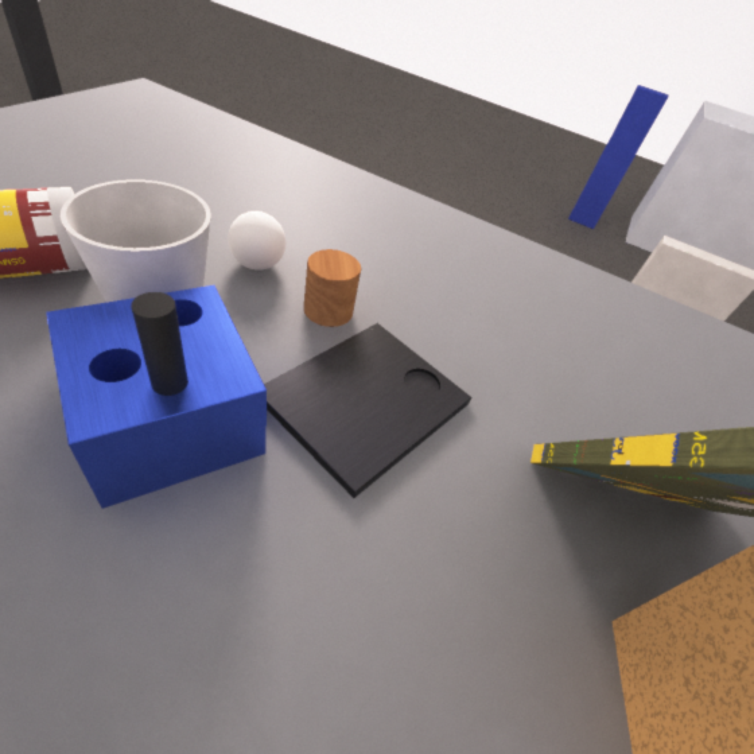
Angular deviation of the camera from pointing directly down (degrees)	44 degrees
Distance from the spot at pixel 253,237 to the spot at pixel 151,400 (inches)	7.9 inches
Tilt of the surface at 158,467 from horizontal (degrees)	90 degrees
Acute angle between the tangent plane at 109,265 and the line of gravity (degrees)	9 degrees
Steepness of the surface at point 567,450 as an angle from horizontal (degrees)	90 degrees
